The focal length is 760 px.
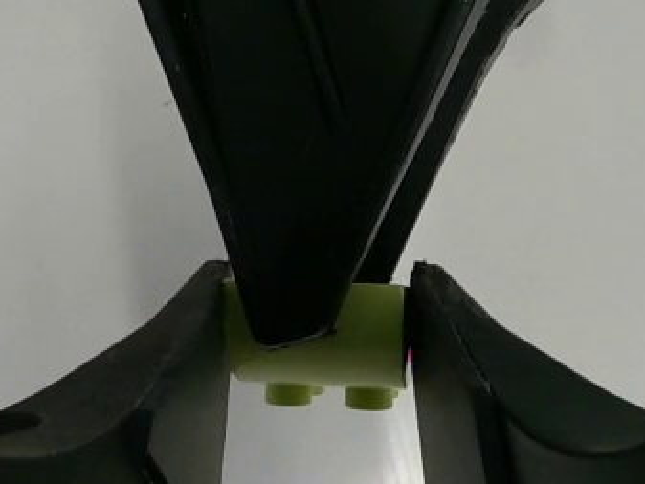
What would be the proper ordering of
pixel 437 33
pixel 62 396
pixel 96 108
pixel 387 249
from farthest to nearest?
pixel 96 108 → pixel 387 249 → pixel 437 33 → pixel 62 396

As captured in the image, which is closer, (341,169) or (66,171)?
(341,169)

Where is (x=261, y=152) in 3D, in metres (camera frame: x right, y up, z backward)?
(-0.010, 0.015, -0.123)

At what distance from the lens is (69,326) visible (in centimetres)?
32.5

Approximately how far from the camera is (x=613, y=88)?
350mm

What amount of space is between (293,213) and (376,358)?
0.105 ft

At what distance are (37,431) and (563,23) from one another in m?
0.34

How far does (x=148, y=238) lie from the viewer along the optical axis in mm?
333

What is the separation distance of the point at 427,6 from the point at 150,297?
23.7 cm

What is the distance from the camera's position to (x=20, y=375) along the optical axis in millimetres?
321

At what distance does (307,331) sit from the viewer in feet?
0.42

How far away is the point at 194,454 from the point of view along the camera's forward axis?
0.10m

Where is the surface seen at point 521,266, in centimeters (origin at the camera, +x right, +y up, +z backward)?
(8.8, -1.1, -33.2)

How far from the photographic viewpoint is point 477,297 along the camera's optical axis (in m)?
0.33

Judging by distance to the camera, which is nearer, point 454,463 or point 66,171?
point 454,463

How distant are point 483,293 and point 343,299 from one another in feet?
0.70

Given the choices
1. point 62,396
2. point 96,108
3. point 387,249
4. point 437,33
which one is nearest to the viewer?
point 62,396

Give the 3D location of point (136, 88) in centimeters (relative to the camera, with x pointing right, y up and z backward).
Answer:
(-8.6, 7.1, -34.7)

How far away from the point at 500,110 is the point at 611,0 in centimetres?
8.3

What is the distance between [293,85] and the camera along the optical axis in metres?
0.12

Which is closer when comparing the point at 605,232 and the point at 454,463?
the point at 454,463

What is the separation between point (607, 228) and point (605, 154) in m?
0.04

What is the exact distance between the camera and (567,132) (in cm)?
34.5
